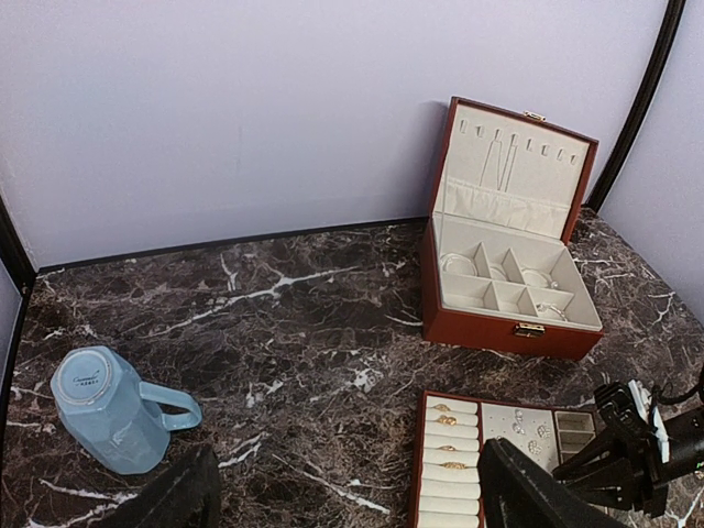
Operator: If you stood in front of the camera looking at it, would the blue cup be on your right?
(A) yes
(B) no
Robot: (A) yes
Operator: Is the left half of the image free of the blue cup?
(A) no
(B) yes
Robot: (A) no
